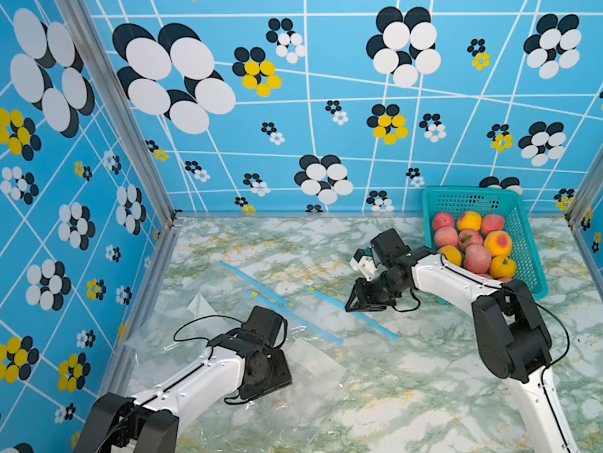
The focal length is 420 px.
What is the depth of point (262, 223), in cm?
122.0
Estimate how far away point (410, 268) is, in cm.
79.1
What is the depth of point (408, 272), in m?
0.799
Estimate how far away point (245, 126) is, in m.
1.054
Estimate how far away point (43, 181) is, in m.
0.774
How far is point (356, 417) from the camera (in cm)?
86.8
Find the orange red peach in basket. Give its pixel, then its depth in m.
(498, 242), 1.078 m
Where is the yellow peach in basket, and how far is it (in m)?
(471, 220), 1.139 m
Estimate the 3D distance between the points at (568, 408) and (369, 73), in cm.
83.5
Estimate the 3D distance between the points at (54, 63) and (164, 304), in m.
0.543
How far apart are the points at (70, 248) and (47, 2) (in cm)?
45.9
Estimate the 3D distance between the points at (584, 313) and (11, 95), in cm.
123.3
